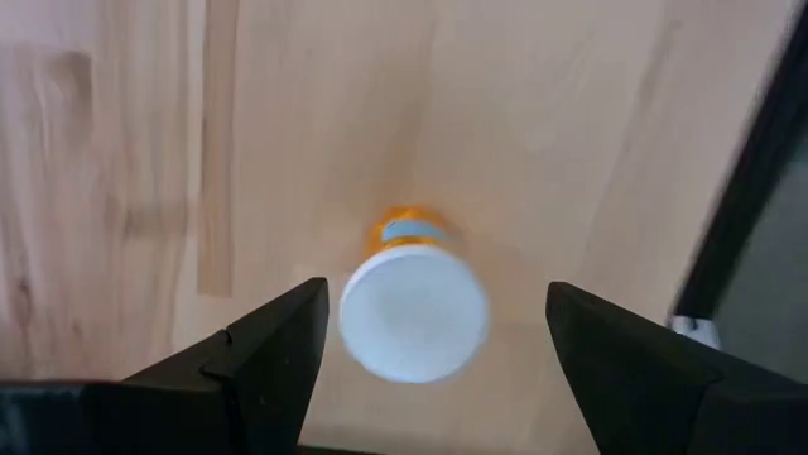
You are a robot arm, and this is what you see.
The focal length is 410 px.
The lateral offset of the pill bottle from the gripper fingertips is 0.8 centimetres left.
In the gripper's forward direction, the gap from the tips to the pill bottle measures 1.3 centimetres.
